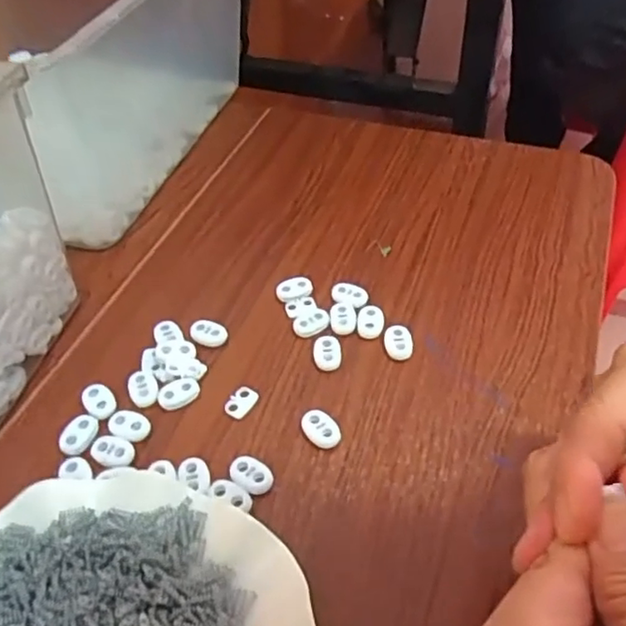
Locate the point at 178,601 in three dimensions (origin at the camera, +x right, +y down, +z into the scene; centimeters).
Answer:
(-5.5, 11.7, 24.8)

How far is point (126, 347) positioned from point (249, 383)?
80 mm

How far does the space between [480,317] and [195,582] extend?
0.216 metres

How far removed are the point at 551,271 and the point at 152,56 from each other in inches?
16.95

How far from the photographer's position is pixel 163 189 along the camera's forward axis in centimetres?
46.4

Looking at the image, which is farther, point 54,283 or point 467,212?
point 467,212

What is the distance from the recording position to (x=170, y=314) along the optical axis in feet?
1.238

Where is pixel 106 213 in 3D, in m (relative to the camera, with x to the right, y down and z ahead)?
(-0.146, -0.070, 0.432)

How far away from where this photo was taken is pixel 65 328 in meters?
0.376

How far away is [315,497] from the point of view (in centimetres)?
29.3

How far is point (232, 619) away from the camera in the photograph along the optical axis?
244 millimetres

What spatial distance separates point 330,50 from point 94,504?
1.982 metres

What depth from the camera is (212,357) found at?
35.4 cm

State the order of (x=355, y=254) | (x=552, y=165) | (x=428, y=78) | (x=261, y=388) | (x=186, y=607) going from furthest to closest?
(x=428, y=78) > (x=552, y=165) > (x=355, y=254) > (x=261, y=388) > (x=186, y=607)

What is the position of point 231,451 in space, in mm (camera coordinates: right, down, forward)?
(-42, 71, 312)

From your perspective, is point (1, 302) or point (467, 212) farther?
point (467, 212)

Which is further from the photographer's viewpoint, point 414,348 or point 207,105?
point 207,105

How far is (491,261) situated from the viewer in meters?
0.399

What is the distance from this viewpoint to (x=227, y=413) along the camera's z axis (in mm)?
328

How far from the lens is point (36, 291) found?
1.129ft

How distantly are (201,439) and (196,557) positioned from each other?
2.78 inches

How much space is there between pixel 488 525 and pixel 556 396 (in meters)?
0.086

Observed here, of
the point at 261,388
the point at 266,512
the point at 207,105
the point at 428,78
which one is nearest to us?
the point at 266,512
